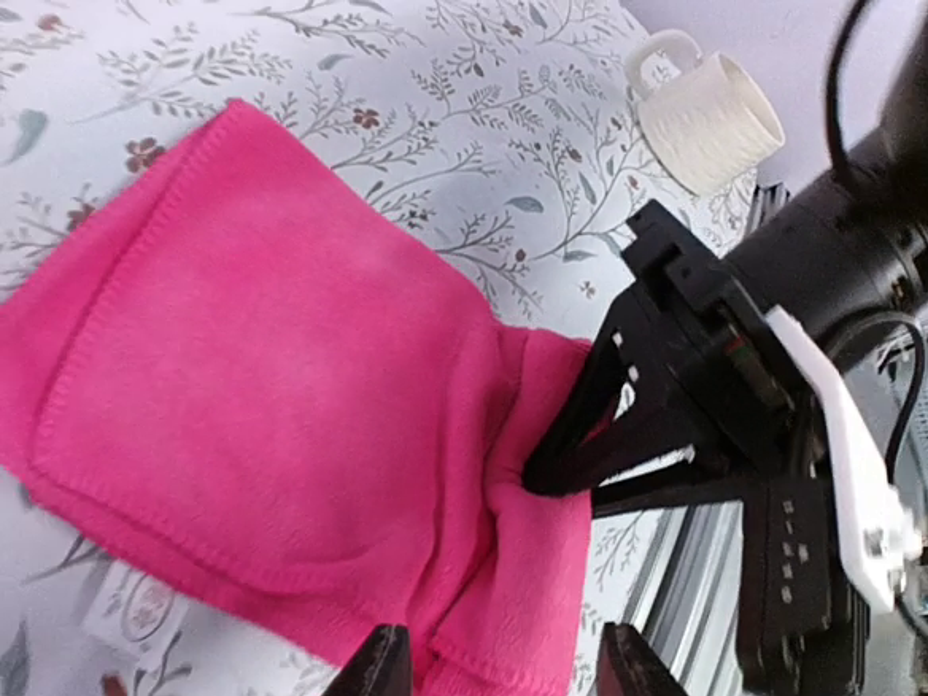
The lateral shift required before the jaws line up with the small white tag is 4.2 in left.
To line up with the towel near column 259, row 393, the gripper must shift left.
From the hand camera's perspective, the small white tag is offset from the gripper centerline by 1.1 in down.
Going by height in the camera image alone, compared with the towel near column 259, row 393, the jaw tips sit lower.
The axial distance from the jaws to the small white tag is 0.7 in.
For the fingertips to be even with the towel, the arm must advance 3.1 in.
